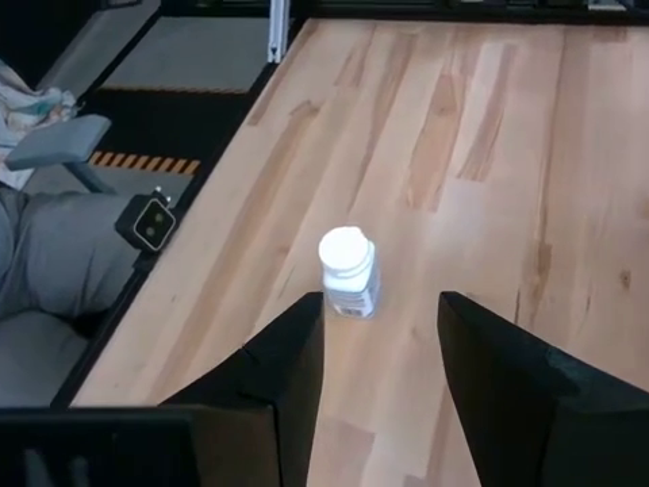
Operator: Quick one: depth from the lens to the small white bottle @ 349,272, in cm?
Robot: 33.7 cm
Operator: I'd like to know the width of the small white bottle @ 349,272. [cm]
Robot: 4.4 cm
